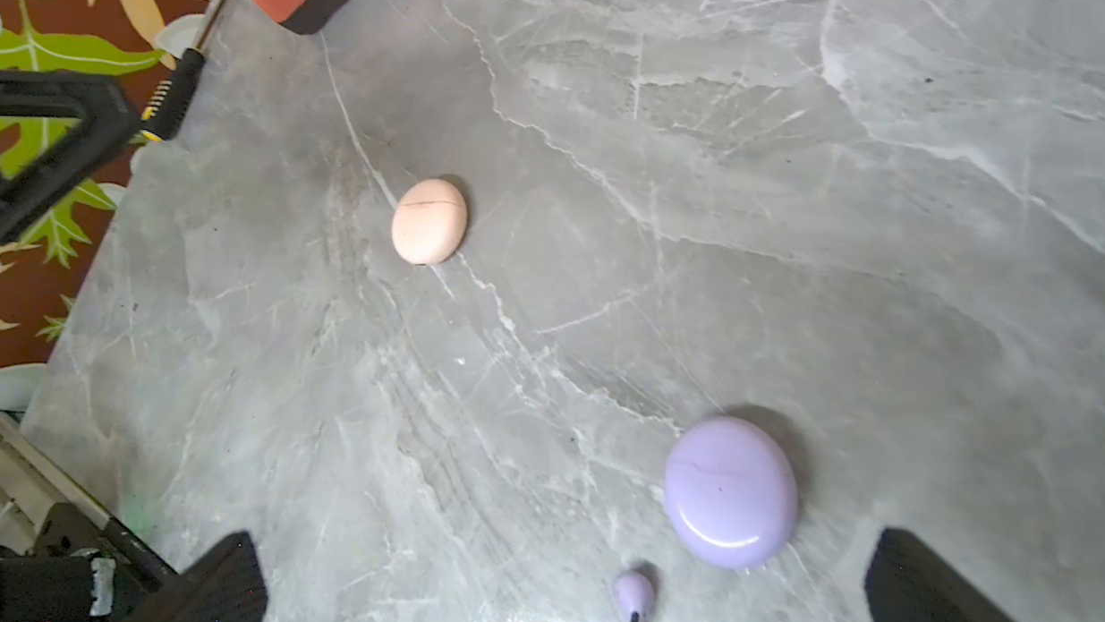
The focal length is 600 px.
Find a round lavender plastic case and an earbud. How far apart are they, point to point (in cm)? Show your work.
Round lavender plastic case: at (728, 466), depth: about 22.4 cm
Earbud: at (633, 590), depth: about 23.6 cm
Difference across the image: about 6.0 cm
Depth difference = 23.6 - 22.4 = 1.2 cm
Straight-line distance = sqrt(difference across the image^2 + depth difference^2) = sqrt(6.0^2 + 1.2^2) = 6.1 cm
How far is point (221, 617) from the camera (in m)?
0.083
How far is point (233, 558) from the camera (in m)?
0.089
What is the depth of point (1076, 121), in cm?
22.3
